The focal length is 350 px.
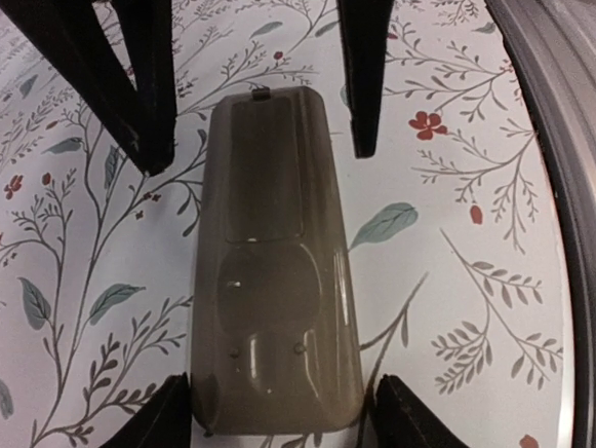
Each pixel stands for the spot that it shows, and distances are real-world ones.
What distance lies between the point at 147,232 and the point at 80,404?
0.074 m

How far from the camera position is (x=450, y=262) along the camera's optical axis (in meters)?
0.117

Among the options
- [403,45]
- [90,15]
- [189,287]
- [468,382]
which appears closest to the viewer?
[90,15]

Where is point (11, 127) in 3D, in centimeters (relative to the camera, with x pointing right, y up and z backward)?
(-20.6, 6.9, -18.7)

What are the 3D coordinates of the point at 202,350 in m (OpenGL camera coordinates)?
(-0.026, -0.035, -0.091)

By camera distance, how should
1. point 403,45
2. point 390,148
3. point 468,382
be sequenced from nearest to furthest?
point 468,382, point 390,148, point 403,45

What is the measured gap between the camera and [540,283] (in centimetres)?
10.9

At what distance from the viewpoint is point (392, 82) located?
166mm

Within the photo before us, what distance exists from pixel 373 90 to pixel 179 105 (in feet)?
0.440

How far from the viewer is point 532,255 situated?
4.52 inches

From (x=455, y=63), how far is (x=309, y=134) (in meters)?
0.116

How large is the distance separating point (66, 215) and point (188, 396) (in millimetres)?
109

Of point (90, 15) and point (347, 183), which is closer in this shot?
point (90, 15)

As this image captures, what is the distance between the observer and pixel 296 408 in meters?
0.082

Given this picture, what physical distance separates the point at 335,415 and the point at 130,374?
0.072m

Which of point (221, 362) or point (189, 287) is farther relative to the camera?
point (189, 287)

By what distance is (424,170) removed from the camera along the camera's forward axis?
137mm

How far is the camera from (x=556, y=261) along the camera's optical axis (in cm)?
11.2

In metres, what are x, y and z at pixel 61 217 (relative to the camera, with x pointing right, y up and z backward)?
(-0.114, 0.003, -0.142)

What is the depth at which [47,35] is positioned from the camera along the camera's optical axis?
60mm

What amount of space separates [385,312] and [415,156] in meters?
0.068

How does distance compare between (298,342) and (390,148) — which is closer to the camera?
(298,342)

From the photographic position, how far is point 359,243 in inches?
4.89
